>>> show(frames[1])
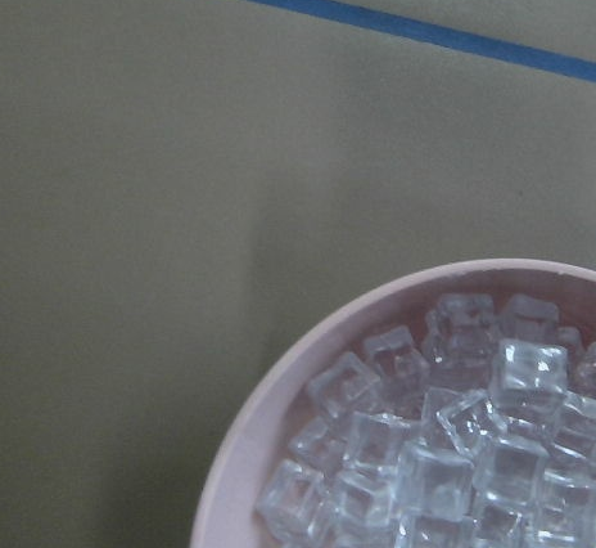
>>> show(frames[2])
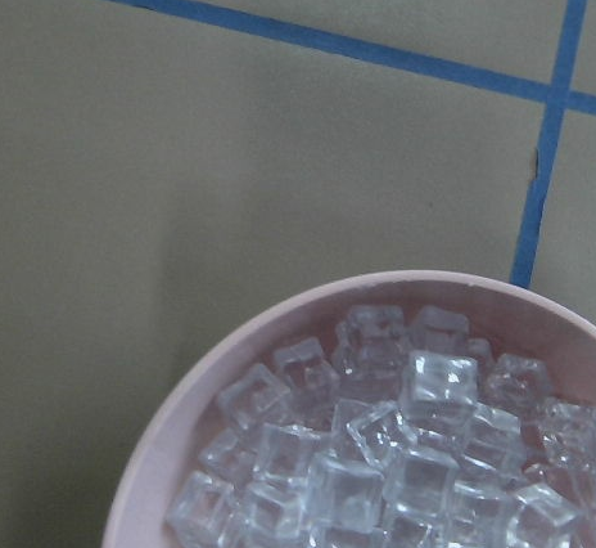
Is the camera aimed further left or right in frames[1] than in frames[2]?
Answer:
Left.
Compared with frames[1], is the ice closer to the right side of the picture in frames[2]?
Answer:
No.
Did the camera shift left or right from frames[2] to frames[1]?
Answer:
Left.
